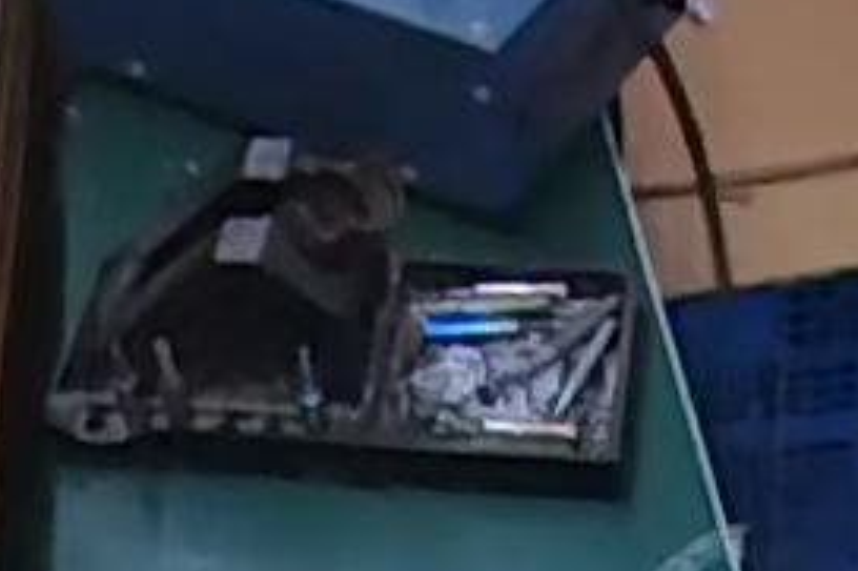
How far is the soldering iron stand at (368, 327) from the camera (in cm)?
49.3
